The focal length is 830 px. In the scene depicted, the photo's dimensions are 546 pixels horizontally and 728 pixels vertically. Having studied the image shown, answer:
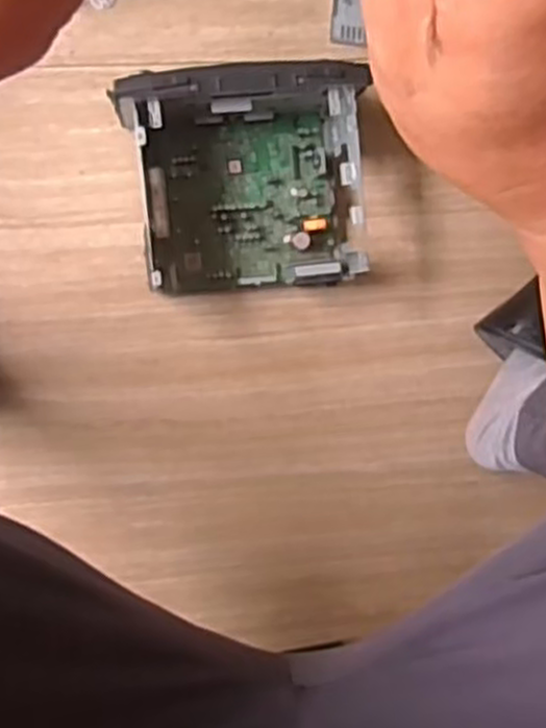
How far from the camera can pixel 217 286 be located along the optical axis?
0.769 m

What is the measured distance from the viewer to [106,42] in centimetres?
76.6

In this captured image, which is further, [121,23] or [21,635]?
[121,23]

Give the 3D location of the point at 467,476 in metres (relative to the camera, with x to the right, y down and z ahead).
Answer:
(0.193, 0.112, 0.836)

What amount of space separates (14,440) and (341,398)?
1.014ft

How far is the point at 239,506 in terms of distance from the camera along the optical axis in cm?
79.6

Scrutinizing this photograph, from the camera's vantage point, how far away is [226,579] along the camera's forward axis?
797mm

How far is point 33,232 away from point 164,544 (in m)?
0.315

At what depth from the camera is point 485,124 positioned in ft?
0.694

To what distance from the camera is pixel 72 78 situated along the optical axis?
760mm

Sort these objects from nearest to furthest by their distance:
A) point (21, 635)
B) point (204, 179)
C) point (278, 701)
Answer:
point (21, 635)
point (278, 701)
point (204, 179)

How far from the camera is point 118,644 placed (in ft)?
1.382

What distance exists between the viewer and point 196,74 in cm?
65.9

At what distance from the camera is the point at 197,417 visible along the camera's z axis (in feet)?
2.580

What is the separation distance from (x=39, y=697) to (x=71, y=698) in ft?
0.057

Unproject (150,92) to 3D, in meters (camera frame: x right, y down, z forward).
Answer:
(-0.097, -0.213, 0.655)

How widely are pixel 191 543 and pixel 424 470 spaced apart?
24.0cm

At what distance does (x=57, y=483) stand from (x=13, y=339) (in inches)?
5.47

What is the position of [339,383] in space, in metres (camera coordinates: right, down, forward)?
(0.063, 0.019, 0.803)

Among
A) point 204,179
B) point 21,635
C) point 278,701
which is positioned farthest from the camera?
point 204,179

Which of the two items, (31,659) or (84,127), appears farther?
(84,127)

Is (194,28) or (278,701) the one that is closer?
(278,701)

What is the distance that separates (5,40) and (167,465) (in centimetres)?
56.5
